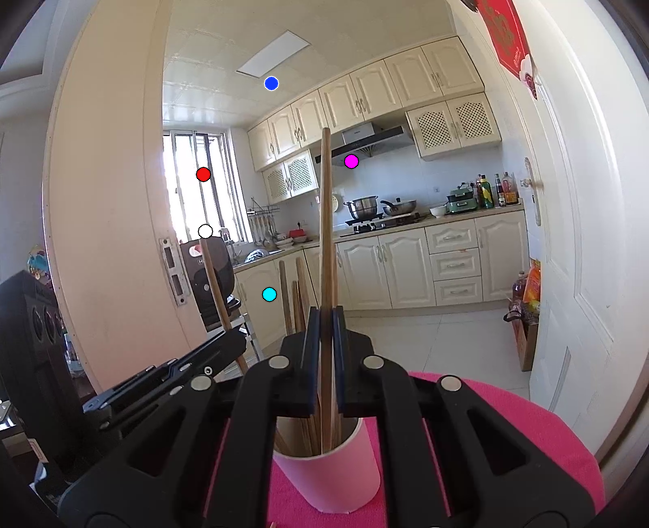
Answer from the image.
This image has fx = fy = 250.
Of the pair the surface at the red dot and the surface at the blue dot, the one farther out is the surface at the red dot.
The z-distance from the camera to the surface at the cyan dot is 2.1 m.
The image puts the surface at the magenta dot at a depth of 2.6 m.
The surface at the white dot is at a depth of 2.5 m.
